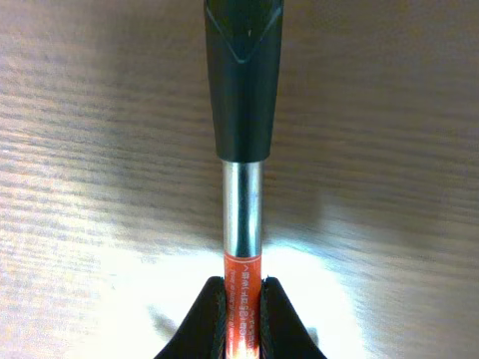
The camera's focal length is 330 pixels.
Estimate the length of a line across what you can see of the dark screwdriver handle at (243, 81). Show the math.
True size ≈ 1.6 cm
Edge pixels: (210, 81), (276, 81)
Size in the image = 276 − 210 = 66 px
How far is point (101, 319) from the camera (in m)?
0.12
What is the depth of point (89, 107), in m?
0.10
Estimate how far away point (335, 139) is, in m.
0.10
